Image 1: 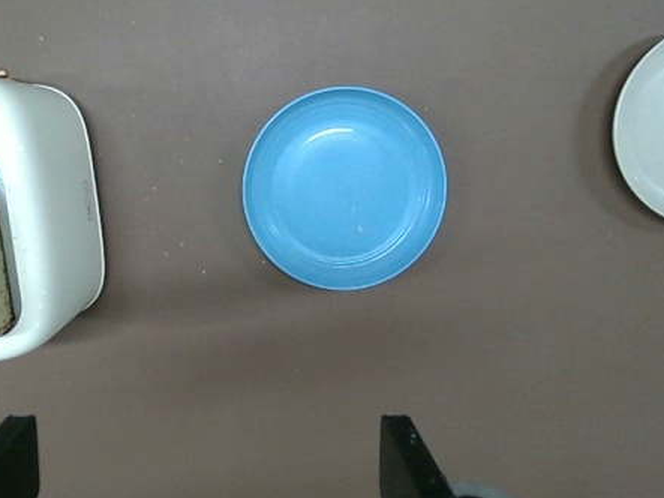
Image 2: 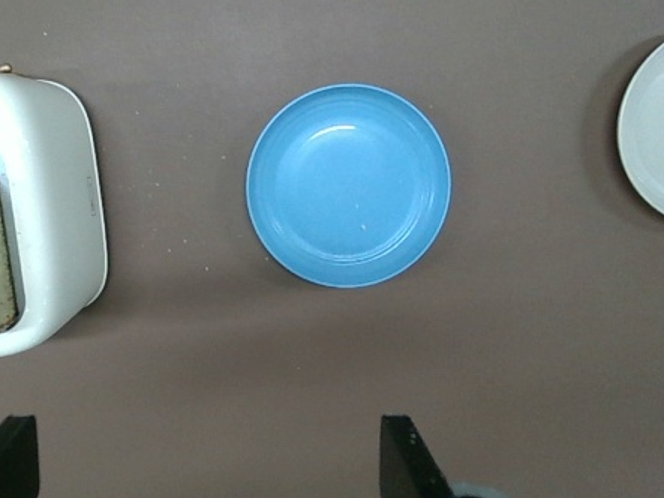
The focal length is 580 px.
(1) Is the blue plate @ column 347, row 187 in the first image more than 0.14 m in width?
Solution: yes
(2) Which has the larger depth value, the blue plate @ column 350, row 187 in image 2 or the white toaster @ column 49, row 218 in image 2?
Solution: the blue plate
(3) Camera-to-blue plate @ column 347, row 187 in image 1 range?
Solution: 0.58 m
